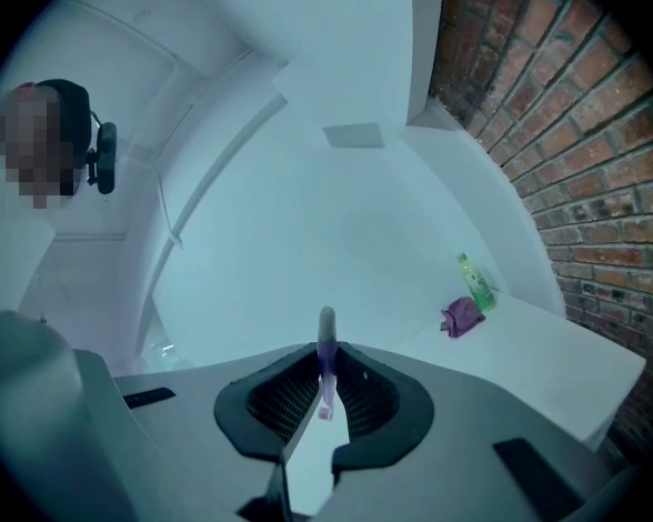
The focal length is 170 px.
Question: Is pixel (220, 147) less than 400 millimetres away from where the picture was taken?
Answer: Nope.

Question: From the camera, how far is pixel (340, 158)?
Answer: Approx. 66.2 centimetres.

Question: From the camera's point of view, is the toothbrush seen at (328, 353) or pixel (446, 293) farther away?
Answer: Pixel (446, 293).

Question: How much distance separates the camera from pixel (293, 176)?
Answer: Approx. 73.3 centimetres.

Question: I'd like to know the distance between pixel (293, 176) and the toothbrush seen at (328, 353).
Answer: Approx. 80.2 centimetres.

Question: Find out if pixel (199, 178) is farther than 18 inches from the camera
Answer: Yep.

